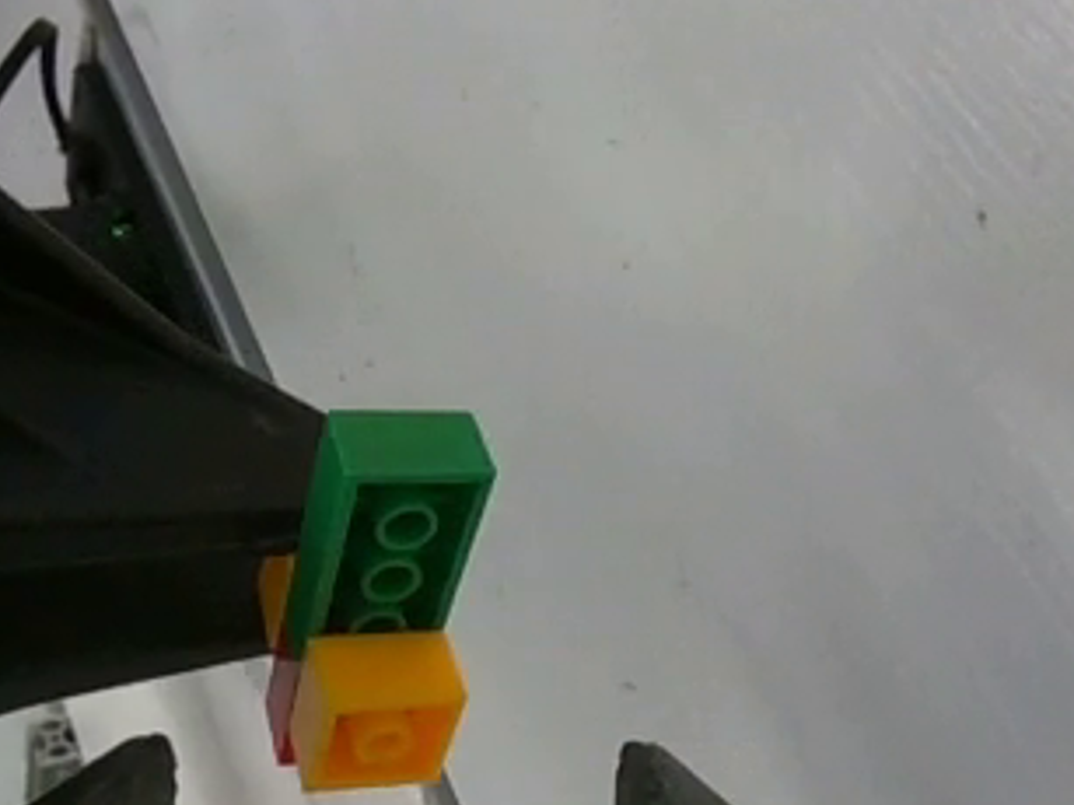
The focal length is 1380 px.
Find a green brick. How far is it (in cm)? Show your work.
Location: (400, 481)
Edges: (307, 520), (465, 549)
Size in pixels = sqrt((465 - 307)**2 + (549 - 520)**2) = 161 px
Actual size ~ 1.7 cm
Depth = focal length * actual size / size in pixels = 1380 * 1.7 / 161 = 14.6 cm
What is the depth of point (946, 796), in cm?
23.7
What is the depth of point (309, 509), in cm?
14.5
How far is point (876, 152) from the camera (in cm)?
22.3
